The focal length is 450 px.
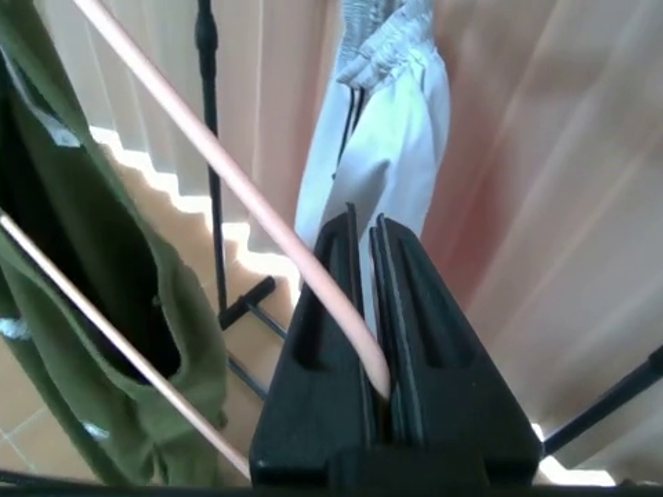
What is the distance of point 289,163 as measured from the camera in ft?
3.477

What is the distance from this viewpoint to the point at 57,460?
3.228ft

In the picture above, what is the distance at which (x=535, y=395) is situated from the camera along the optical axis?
3.303 ft

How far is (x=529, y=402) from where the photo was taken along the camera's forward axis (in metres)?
1.030

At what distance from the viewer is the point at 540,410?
102.3 centimetres
